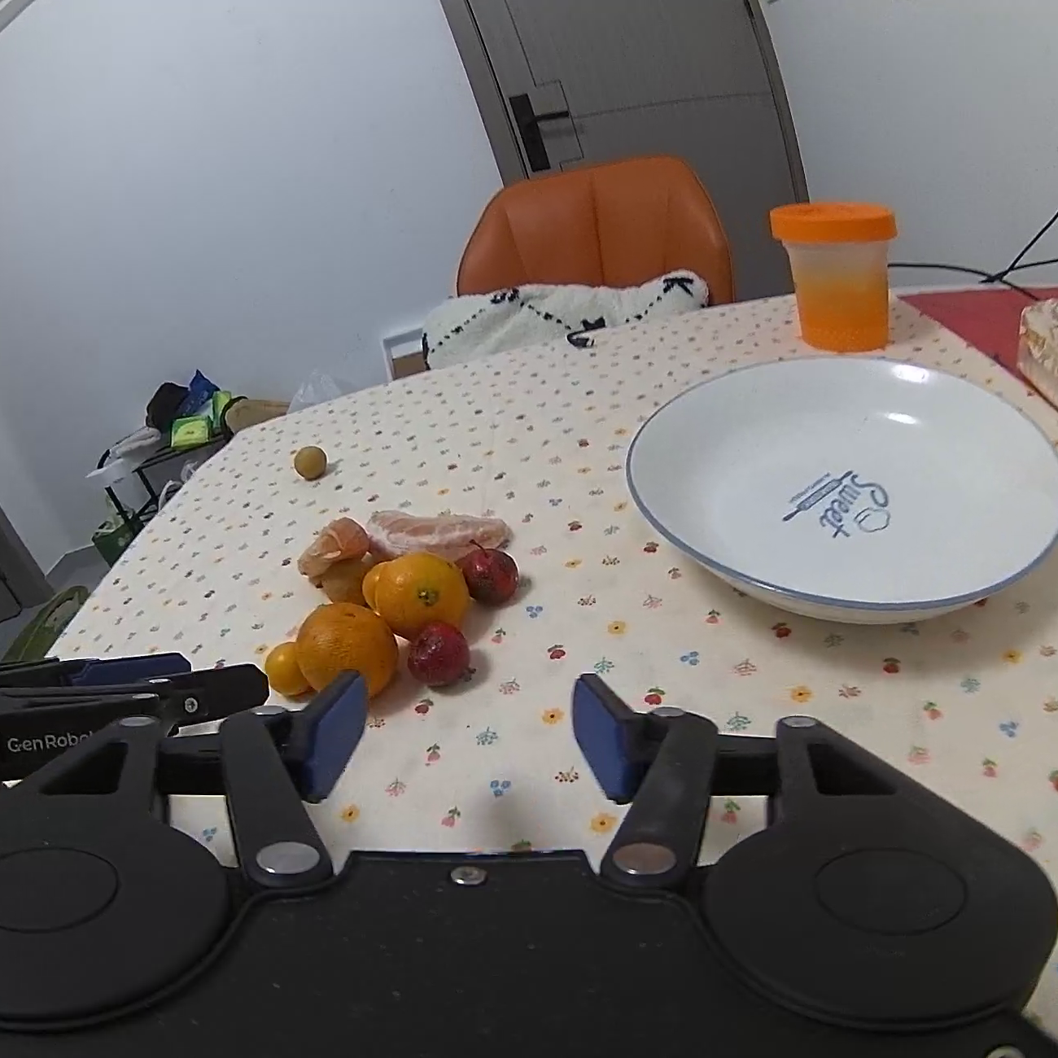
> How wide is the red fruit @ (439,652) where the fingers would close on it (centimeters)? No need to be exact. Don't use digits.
two centimetres
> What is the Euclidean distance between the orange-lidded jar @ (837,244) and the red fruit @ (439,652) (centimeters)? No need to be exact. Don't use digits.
thirty-eight centimetres
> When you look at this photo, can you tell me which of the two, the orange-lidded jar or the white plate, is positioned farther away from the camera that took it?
the orange-lidded jar
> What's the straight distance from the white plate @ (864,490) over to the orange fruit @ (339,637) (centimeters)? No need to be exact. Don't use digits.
twenty-five centimetres
